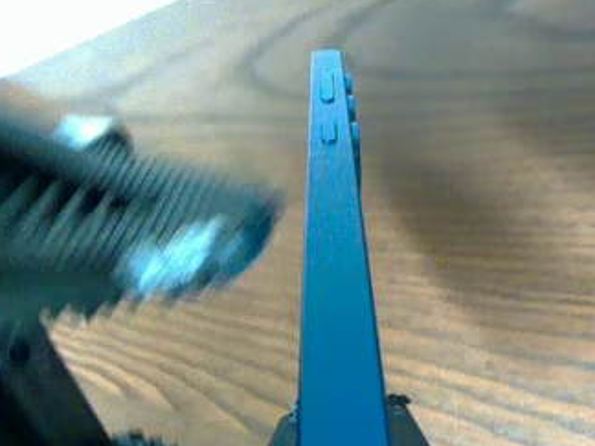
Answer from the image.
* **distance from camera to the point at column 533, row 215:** 28 cm
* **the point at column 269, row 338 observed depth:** 36 cm
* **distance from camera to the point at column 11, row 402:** 14 cm
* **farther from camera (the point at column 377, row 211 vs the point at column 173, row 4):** The point at column 173, row 4
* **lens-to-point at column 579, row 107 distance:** 28 cm
